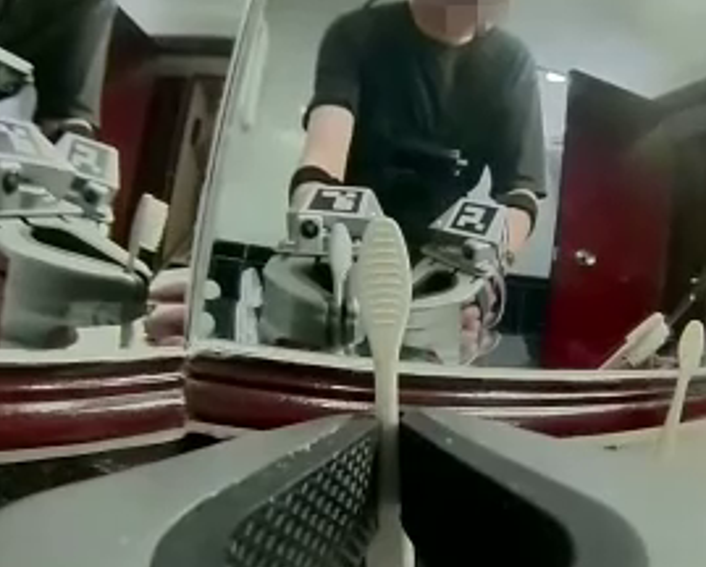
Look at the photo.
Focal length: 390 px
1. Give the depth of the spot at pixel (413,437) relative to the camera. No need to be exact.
10 cm
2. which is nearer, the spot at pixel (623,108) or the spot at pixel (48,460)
the spot at pixel (48,460)
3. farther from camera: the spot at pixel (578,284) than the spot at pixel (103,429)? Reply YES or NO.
YES
